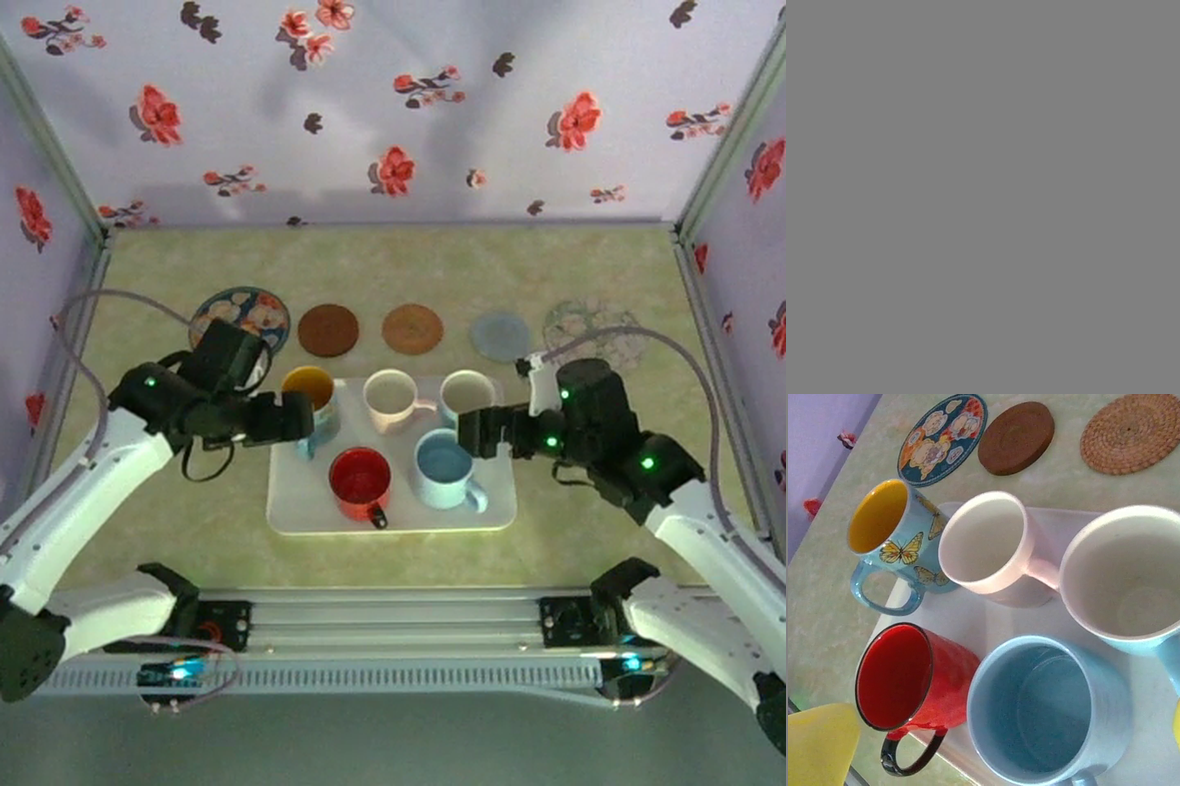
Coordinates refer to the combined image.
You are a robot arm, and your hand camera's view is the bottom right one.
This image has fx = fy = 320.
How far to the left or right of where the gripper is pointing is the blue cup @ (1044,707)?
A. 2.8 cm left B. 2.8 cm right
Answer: B
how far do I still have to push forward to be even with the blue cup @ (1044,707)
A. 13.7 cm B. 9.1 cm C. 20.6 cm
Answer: A
